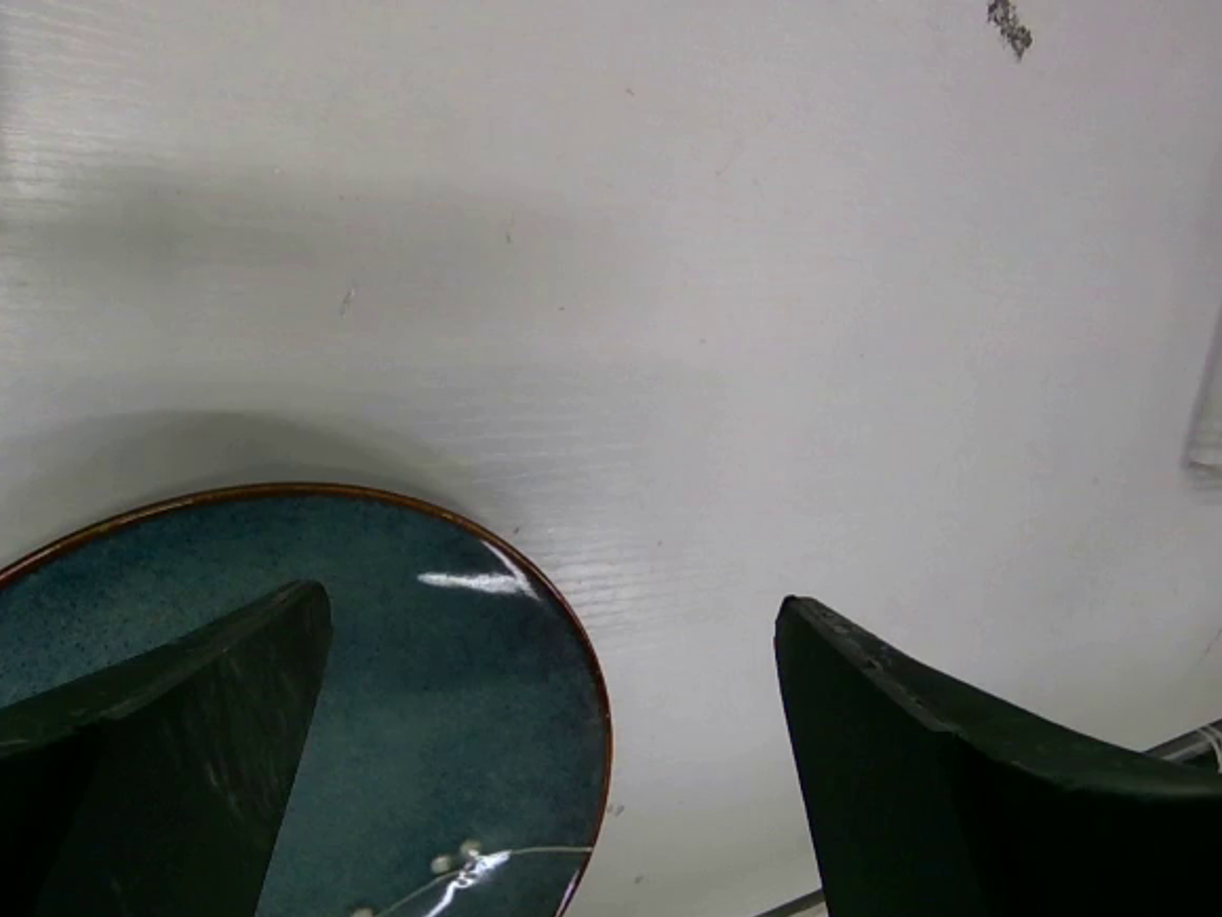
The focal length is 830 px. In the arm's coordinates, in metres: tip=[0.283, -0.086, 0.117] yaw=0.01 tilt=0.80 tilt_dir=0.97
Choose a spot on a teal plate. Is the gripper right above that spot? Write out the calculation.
Teal plate: pixel (447, 800)
Spot straight below the gripper: (405, 509)
Gap right in the image ≈ 0.016 m
Gap up in the image ≈ -0.104 m
Image right, in the arm's axes = (cos(yaw), sin(yaw)) = (cos(0.01), sin(0.01)) = (1.000, 0.010)
Image up, in the arm's axes = (-sin(yaw), cos(yaw)) = (-0.010, 1.000)
Move = gap right · image right + gap up · image up = 0.016 · (1.000, 0.010) + (-0.104) · (-0.010, 1.000) = (0.017, -0.104) m
Target = tip + move = (0.283, -0.086) + (0.017, -0.104) = (0.300, -0.190) m
Length of the move = √(0.017² + (-0.104)²) = 0.105 m
Lined up (within 0.02 m)? 0.105 ≥ 0.02, so no
